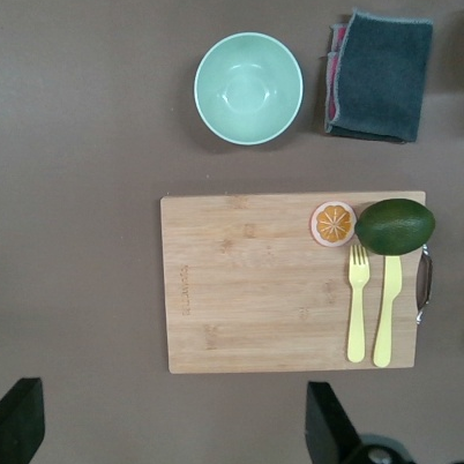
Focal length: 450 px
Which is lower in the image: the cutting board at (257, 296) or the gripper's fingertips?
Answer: The gripper's fingertips.
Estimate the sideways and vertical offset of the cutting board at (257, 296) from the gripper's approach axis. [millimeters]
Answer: Right 79 millimeters, down 74 millimeters.
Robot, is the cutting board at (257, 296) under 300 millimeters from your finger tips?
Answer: No.
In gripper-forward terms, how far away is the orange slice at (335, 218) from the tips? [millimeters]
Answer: 392 millimeters.
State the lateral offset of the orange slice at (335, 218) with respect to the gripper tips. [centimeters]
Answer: Right 17.1 centimeters.
